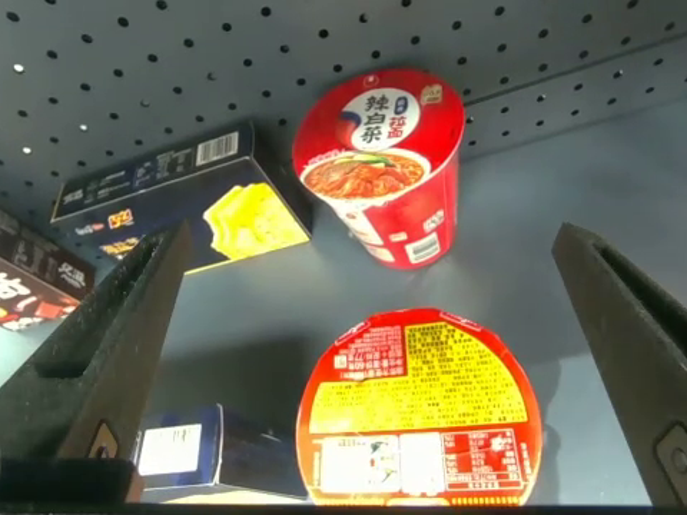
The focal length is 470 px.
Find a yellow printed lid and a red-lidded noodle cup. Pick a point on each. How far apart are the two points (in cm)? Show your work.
Yellow printed lid: pixel (418, 401), depth ≈ 18.6 cm
Red-lidded noodle cup: pixel (381, 163), depth ≈ 25.5 cm
Gap in the image plane ≈ 11.0 cm
Depth gap = 25.5 - 18.6 = 6.9 cm
Total distance = sqrt(gap in the image plane^2 + depth gap^2) = sqrt(11.0^2 + 6.9^2) = 13.0 cm
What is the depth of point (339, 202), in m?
0.252
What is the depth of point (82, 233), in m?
0.347
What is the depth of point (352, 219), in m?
0.272
